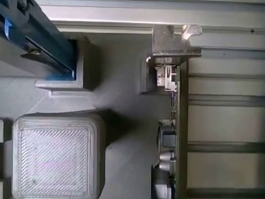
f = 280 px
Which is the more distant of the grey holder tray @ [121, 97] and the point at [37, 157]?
The grey holder tray @ [121, 97].
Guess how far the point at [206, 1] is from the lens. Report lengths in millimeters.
Approx. 237 mm.
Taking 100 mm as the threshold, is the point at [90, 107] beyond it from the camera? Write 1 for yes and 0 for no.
1
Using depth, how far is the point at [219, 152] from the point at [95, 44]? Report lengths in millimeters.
Approx. 137 mm.
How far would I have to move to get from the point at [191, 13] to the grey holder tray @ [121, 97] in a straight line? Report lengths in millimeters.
Approx. 92 mm.
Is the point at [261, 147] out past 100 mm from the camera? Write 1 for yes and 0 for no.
1
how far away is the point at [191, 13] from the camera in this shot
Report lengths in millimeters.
Approx. 237 mm.
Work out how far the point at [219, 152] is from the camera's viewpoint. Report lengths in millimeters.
Approx. 235 mm.
